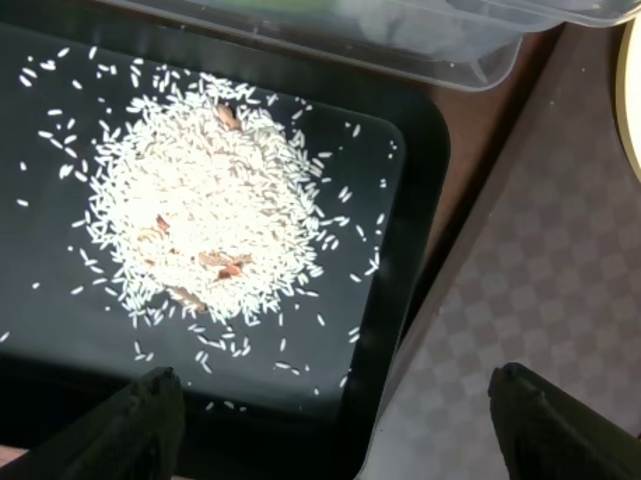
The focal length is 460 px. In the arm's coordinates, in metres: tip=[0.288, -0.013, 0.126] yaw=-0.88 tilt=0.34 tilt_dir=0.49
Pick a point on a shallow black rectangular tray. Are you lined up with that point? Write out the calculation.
Shallow black rectangular tray: pixel (4, 402)
Going straight down, the gripper lands at: (313, 262)
Offset right in the image ≈ -0.151 m
Offset up in the image ≈ -0.068 m
Image right, in the arm's axes = (cos(yaw), sin(yaw)) = (cos(-0.88), sin(-0.88)) = (0.637, -0.771)
Image up, in the arm's axes = (-sin(yaw), cos(yaw)) = (0.771, 0.637)
Move = offset right × image right + offset up × image up = -0.151 × (0.637, -0.771) + (-0.068) × (0.771, 0.637) = (-0.149, 0.073) m
Target = tip + move = (0.288, -0.013) + (-0.149, 0.073) = (0.139, 0.060) m
Length of the move = √((-0.149)² + 0.073²) = 0.166 m
Lined up (within 0.02 m)? 0.166 ≥ 0.02, so no
